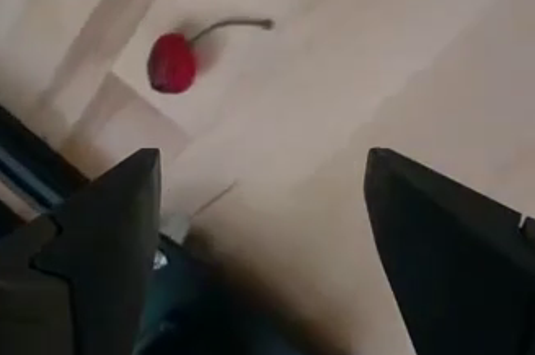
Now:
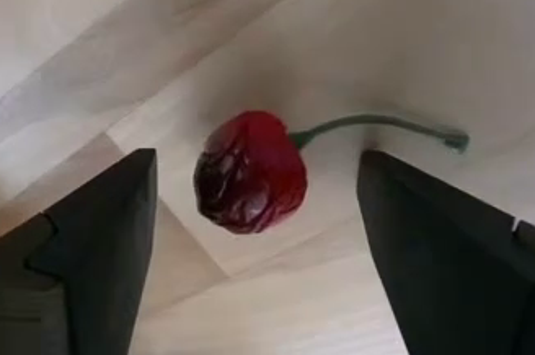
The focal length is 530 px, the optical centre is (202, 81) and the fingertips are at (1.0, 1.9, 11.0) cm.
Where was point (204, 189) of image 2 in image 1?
[151, 76]
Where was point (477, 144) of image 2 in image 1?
[276, 23]
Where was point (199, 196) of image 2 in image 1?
[149, 79]
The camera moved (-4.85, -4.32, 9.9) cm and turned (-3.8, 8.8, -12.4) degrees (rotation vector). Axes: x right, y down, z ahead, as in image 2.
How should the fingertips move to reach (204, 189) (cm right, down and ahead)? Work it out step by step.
In image 1: (151, 76)
Lens distortion: small
With the camera's turn undone = (151, 76) rotated by (3.8, -8.8, 12.4) degrees = (73, 20)
Shift in y = 20 - 189 = -169 px
Pixels from centre = 20 - 81 = -61 px
Depth = (focal length * move down - pixels from centre * move ahead) / shift = (530 * (-4.32) - (-61) * 9.9) / (-169) = (-2289.6 - (-603.9)) / (-169) = -1685.7 / (-169) = 10.0 cm
Right of the camera = (x - centre x) * depth / focal length = (204 - 202) * 10.0 / 530 = 0.0 cm
Down from the camera = (y - centre y) * depth / focal length = (189 - 81) * 10.0 / 530 = 2.0 cm
Offset = (right, down, depth) - fingertips = (0.0, 2.0, 10.0) - (1.0, 1.9, 11.0) = (-1.0, 0.1, -1.0) cm
Between the fingers? yes
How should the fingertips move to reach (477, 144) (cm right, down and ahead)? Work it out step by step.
In image 1: (276, 23)
Lens distortion: small
With the camera's turn undone = (276, 23) rotated by (3.8, -8.8, 12.4) degrees = (209, -3)
Shift in x = 209 - 477 = -268 px
Pixels from centre = 209 - 202 = 7 px
Depth = (focal length * move right - pixels from centre * move ahead) / shift = (530 * (-4.85) - 7 * 9.9) / (-268) = (-2570.5 - 69.3) / (-268) = -2639.8 / (-268) = 9.9 cm
Right of the camera = (x - centre x) * depth / focal length = (477 - 202) * 9.9 / 530 = 5.1 cm
Down from the camera = (y - centre y) * depth / focal length = (144 - 81) * 9.9 / 530 = 1.2 cm
Offset = (right, down, depth) - fingertips = (5.1, 1.2, 9.9) - (1.0, 1.9, 11.0) = (4.1, -0.7, -1.1) cm
Between the fingers? maybe
